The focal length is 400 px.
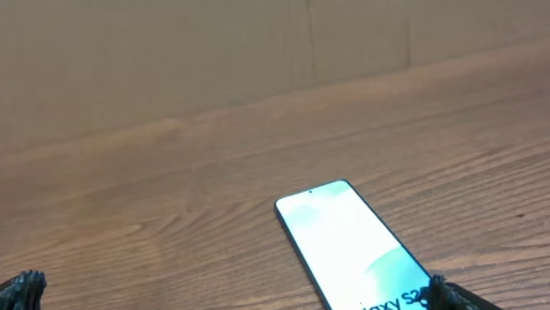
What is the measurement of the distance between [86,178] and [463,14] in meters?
0.582

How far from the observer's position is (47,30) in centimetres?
51.7

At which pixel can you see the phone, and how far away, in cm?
(352,256), 31.0 cm

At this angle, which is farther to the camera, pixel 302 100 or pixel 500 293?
pixel 302 100

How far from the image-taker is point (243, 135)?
0.520 metres

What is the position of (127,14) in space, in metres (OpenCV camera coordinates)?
(-0.200, -0.191, 0.528)

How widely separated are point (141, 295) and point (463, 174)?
0.308 meters

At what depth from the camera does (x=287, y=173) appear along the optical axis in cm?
43.3

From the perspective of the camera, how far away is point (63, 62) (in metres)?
0.538

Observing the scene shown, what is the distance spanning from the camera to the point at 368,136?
475 mm

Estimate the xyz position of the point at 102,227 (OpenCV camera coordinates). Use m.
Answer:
(-0.176, 0.074, 0.394)

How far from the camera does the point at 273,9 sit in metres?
0.562

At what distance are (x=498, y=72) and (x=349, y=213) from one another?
0.367 m

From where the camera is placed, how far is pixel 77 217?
1.354ft

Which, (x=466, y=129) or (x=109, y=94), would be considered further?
(x=109, y=94)

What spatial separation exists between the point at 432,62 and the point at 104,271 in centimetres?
55.1

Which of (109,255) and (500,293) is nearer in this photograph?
(500,293)

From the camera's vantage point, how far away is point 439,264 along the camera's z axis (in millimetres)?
302
